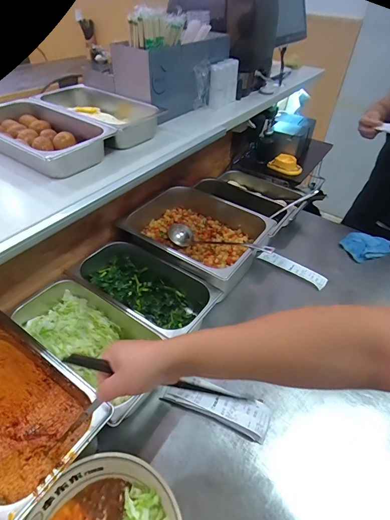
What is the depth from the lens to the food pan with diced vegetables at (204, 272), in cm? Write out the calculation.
Edge pixels: (138, 207), (246, 272)
Real size across the view ≈ 33.7 cm
Apparent size = sqrt((246 - 138)^2 + (272 - 207)^2) = 126 px
Focal length ≈ 310 px
Distance from the camera = focal length * real size / apparent size = 310 * 33.7 / 126 = 82.9 cm
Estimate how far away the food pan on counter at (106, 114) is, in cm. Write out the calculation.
Edge pixels: (34, 97), (155, 132)
Real size across the view ≈ 30.7 cm
Apparent size = sqrt((155 - 34)^2 + (132 - 97)^2) = 126 px
Distance from the camera = focal length * real size / apparent size = 310 * 30.7 / 126 = 75.5 cm
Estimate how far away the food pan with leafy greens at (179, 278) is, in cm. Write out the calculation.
Edge pixels: (94, 252), (200, 326)
Real size across the view ≈ 30.2 cm
Apparent size = sqrt((200 - 94)^2 + (326 - 252)^2) = 129 px
Distance from the camera = focal length * real size / apparent size = 310 * 30.2 / 129 = 72.6 cm
